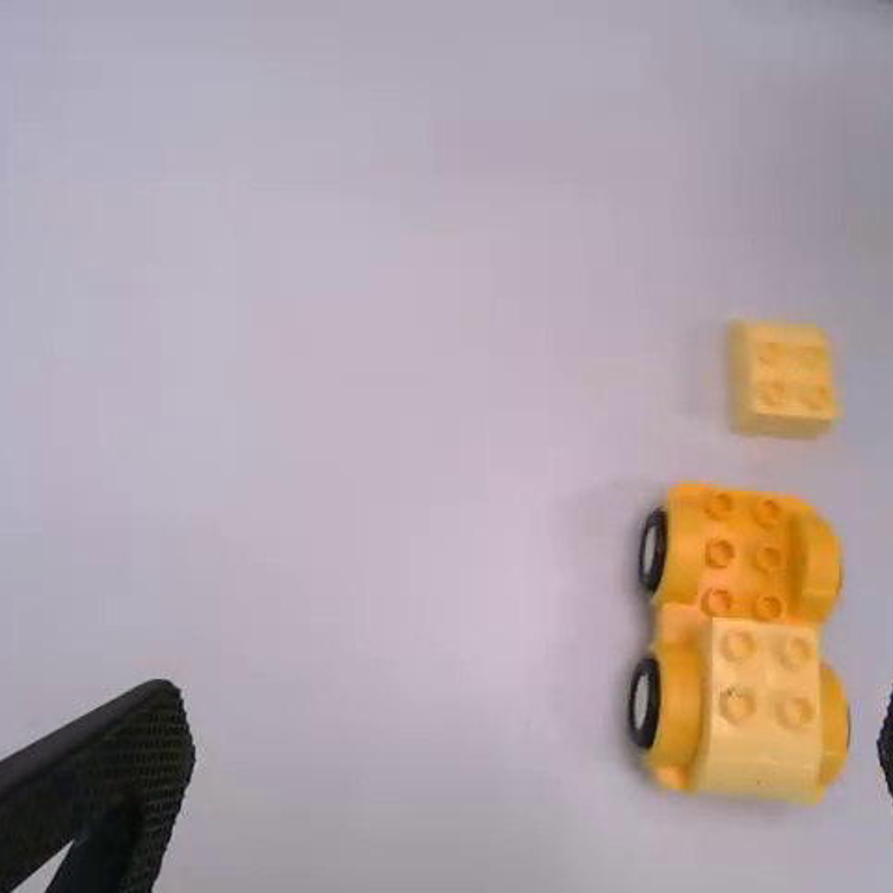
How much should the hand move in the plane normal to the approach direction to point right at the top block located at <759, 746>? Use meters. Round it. right by 0.06 m, then down by 0.08 m
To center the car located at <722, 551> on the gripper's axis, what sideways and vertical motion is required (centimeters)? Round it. right by 6 cm, then down by 6 cm
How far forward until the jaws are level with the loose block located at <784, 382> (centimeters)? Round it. 18 cm
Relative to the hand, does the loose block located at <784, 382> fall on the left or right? right
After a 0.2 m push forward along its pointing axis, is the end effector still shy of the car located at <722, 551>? no
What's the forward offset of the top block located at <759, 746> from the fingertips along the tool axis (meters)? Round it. 0.07 m
